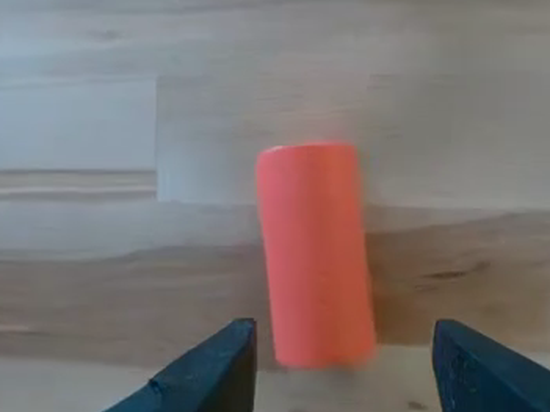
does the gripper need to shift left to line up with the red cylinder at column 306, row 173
yes
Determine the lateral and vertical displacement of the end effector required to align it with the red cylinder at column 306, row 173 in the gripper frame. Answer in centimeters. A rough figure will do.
left: 1 / up: 3
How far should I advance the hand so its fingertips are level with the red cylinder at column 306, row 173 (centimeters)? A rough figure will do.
4
